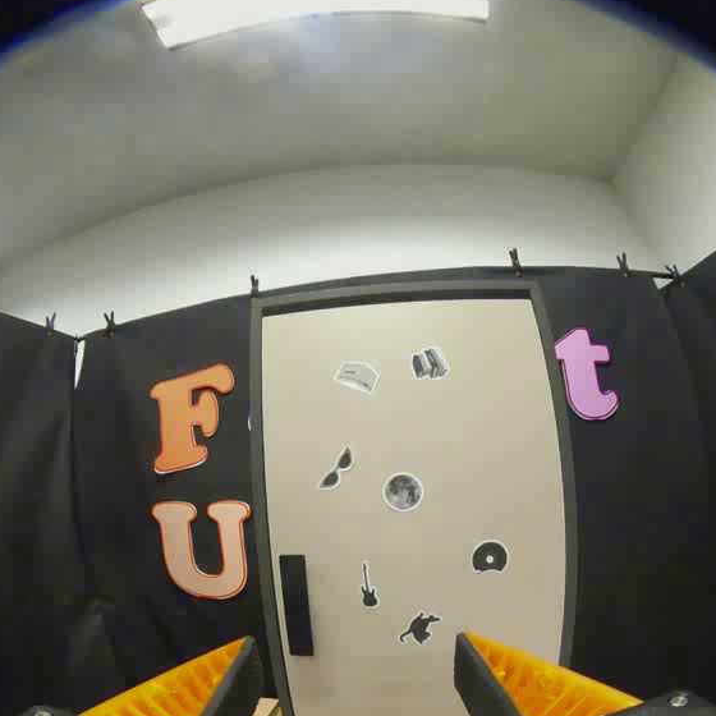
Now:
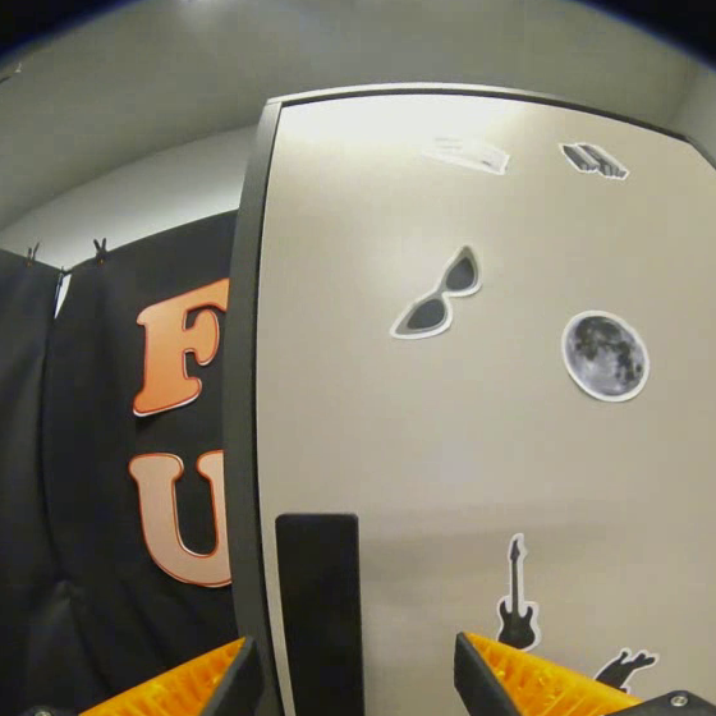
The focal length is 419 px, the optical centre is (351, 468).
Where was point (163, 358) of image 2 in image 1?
[175, 428]
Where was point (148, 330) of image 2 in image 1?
[161, 403]
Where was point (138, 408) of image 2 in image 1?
[158, 467]
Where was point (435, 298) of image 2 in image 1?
[336, 472]
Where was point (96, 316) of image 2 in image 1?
[112, 384]
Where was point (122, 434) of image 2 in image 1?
[143, 485]
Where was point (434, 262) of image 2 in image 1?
[336, 455]
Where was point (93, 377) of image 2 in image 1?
[117, 439]
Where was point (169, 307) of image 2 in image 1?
[176, 385]
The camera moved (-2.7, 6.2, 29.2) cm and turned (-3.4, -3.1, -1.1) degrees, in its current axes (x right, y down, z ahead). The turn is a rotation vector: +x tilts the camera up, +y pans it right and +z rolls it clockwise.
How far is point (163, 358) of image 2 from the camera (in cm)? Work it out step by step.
In image 1: (175, 428)
Lens distortion: too large to triangulate
Depth ~ 75.9 cm
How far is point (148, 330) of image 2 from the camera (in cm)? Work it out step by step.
In image 1: (161, 403)
Lens distortion: too large to triangulate
Depth ~ 77.3 cm
